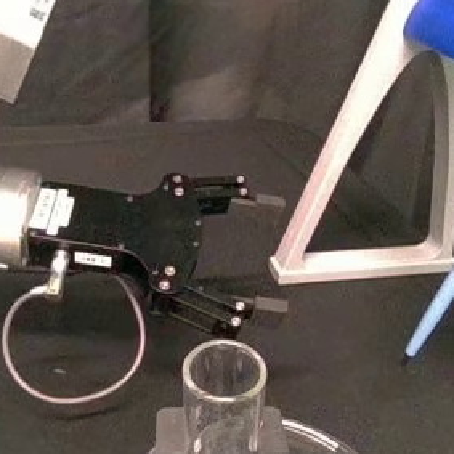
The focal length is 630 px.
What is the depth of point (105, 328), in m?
0.451
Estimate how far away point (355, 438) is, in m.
0.390
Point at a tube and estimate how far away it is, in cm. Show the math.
Location: (223, 369)
Endpoints: (188, 448), (257, 448)
Size in the image = 257 − 188 = 69 px
Actual size ≈ 1.5 cm
Depth = focal length × actual size ÷ size in the image = 630 × 1.5 ÷ 69 = 13.7 cm
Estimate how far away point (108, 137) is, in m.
0.747
